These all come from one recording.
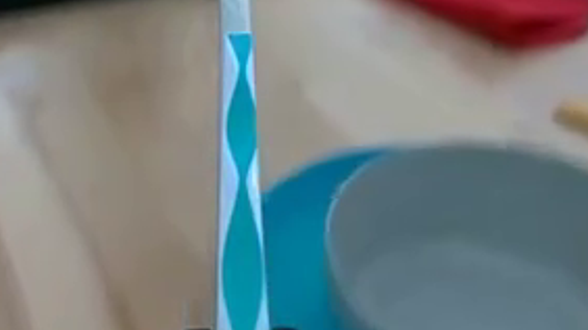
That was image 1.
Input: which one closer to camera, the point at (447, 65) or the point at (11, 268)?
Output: The point at (11, 268).
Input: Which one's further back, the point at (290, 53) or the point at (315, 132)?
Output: The point at (290, 53).
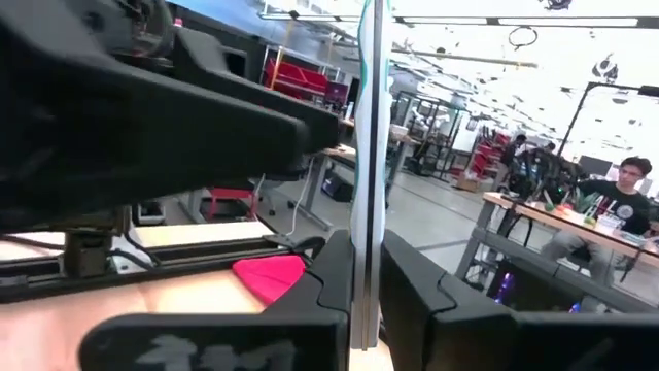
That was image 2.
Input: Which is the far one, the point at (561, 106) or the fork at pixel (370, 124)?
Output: The point at (561, 106).
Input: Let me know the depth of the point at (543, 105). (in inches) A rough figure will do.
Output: Approximately 178 inches.
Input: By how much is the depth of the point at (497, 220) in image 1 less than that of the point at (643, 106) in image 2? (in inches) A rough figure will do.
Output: 118 inches.
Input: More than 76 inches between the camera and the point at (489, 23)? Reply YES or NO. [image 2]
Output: YES.
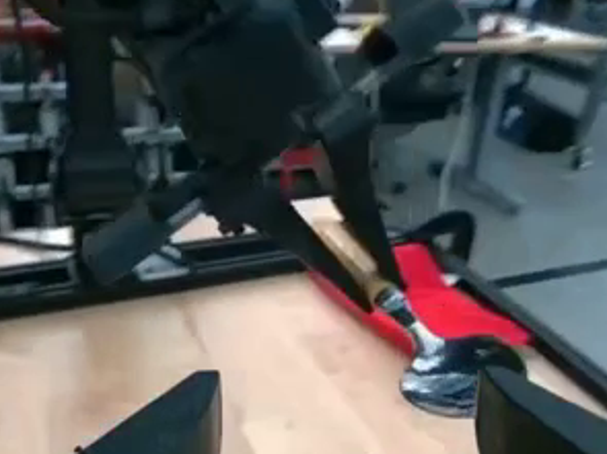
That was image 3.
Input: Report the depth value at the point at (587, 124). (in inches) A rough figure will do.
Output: Approximately 142 inches.
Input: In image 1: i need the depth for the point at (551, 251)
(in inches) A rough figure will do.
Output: Approximately 14 inches.
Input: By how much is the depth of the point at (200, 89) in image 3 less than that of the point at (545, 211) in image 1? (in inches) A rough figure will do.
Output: 4 inches.
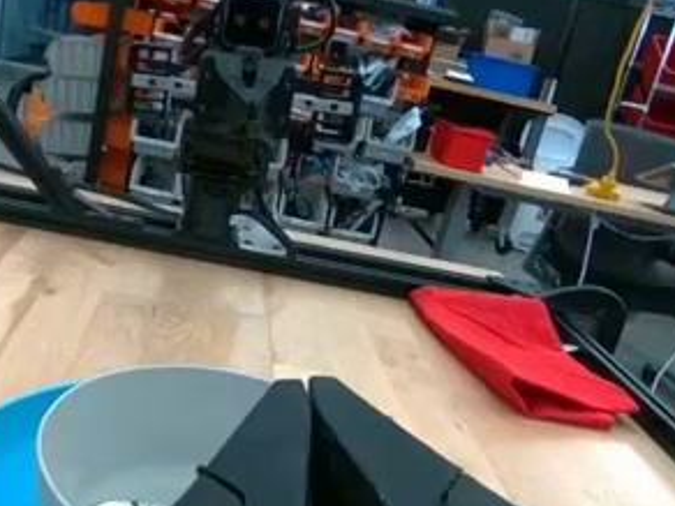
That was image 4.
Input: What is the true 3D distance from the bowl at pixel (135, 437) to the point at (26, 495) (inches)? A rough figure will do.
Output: Approximately 2 inches.
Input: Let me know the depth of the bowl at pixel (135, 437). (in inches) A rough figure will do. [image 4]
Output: Approximately 14 inches.
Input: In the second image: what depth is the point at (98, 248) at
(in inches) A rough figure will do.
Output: Approximately 18 inches.
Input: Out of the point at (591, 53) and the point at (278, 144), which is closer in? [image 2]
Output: The point at (278, 144).
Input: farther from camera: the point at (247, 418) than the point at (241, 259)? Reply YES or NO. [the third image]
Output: NO.
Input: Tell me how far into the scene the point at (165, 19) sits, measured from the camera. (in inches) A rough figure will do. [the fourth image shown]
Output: Approximately 94 inches.
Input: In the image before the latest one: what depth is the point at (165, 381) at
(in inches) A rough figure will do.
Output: Approximately 22 inches.
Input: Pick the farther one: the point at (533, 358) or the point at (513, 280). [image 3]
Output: The point at (513, 280).
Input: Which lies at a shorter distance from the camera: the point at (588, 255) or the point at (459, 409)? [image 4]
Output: The point at (459, 409).
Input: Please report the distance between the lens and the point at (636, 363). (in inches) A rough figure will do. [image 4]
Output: Approximately 130 inches.
